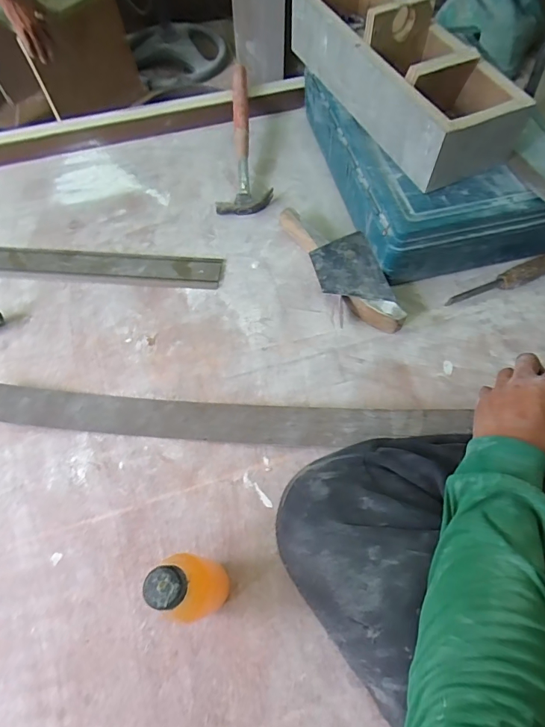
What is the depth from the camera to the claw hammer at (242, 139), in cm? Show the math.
Edge pixels: (242, 65), (222, 215)
Physical span parallel to the image plane ≈ 27.3 cm
Span in pixels = √((242 − 222)² + (215 − 65)²) = 151 px
Focal length ≈ 420 px
Distance from the camera = focal length × physical span ÷ span in pixels = 420 × 27.3 ÷ 151 = 75.9 cm
